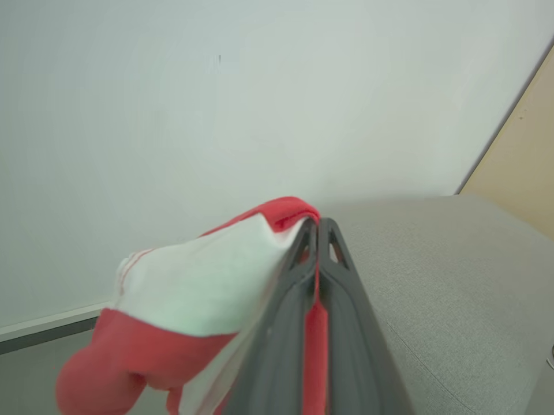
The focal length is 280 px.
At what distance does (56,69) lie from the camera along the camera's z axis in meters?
0.393

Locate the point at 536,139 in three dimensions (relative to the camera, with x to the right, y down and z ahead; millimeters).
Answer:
(1213, -328, 1153)

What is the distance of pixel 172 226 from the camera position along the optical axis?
62.9 centimetres

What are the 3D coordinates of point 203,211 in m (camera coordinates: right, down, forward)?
(-0.161, 0.010, 0.652)

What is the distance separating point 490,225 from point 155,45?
1020mm

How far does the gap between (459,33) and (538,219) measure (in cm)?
97.7

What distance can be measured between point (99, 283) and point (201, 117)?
401 millimetres

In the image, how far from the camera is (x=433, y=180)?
1.228 metres

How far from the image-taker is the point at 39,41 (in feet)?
1.212

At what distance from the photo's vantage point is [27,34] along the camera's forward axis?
360 millimetres

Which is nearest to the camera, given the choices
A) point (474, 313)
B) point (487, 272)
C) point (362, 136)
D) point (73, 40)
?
point (73, 40)

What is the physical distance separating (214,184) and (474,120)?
1.147m

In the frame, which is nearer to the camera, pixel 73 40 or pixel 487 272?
pixel 73 40

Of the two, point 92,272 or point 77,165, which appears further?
point 92,272

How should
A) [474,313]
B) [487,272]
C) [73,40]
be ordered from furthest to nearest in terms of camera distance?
[487,272], [474,313], [73,40]

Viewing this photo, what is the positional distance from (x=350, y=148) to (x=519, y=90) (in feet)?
3.581

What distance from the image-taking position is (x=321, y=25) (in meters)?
0.549

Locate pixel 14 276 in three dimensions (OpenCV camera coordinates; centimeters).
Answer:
(-44.4, 11.8, 50.5)

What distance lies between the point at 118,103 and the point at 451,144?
1.203 m

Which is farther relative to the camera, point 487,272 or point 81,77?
point 487,272

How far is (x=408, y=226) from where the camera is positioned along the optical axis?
2.261 feet

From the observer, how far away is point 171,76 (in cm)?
47.0

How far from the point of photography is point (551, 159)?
1103mm
